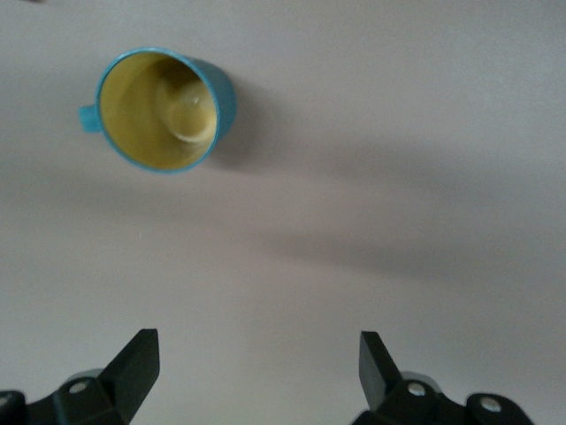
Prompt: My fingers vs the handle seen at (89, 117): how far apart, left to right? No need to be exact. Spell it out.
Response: Left one hundred thirty millimetres.

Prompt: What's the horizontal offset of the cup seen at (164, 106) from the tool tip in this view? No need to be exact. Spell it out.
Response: Left one hundred one millimetres.

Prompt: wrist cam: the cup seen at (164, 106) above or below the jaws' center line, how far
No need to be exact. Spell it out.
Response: Up one hundred forty-one millimetres.

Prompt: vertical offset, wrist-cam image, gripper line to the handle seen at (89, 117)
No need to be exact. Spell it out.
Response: Up one hundred nineteen millimetres.

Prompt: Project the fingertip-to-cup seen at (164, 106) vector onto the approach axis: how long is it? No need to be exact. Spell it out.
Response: One hundred seventy-five millimetres.

